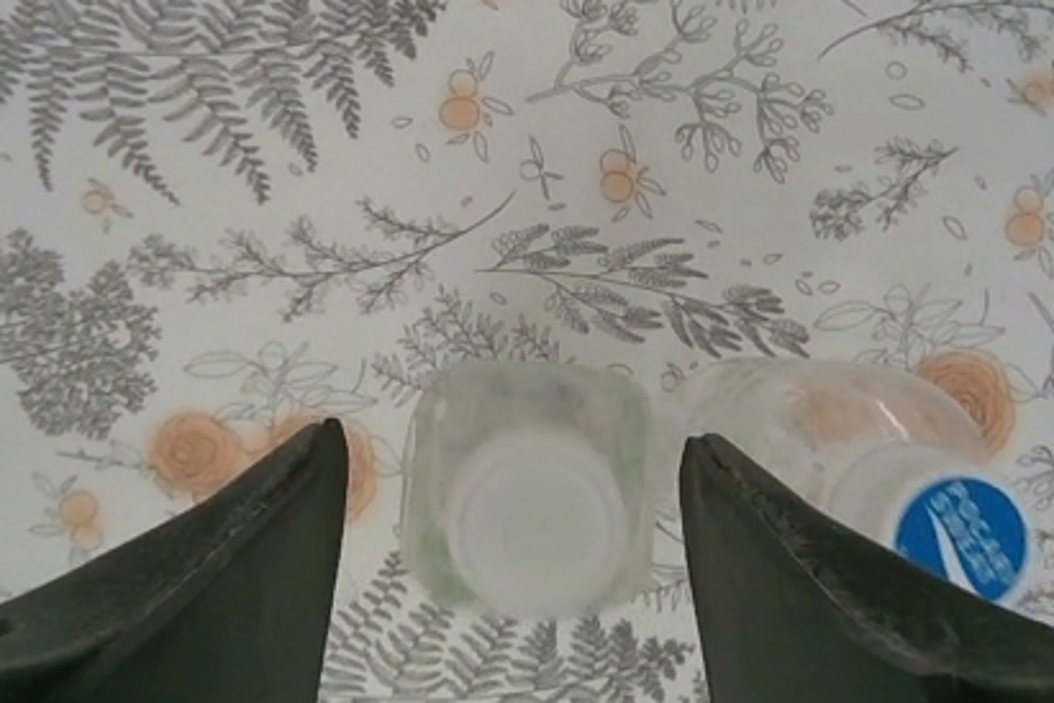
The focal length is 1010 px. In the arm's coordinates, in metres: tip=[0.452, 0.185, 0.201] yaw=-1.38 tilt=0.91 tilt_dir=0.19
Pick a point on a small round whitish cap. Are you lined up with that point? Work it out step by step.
Small round whitish cap: pixel (532, 509)
Spot straight below the gripper: (514, 434)
Gap right in the picture ≈ 0.004 m
Gap up in the picture ≈ -0.013 m
Picture right, in the arm's axes = (cos(yaw), sin(yaw)) = (cos(-1.38), sin(-1.38)) = (0.190, -0.982)
Picture up, in the arm's axes = (-sin(yaw), cos(yaw)) = (0.982, 0.190)
Move = gap right * picture right + gap up * picture up = 0.004 * (0.190, -0.982) + (-0.013) * (0.982, 0.190) = (-0.012, -0.006) m
Target = tip + move = (0.452, 0.185) + (-0.012, -0.006) = (0.440, 0.179) m
Length of the move = sqrt((-0.012)^2 + (-0.006)^2) = 0.013 m
Lined up (within 0.02 m)? 0.013 < 0.02, so yes
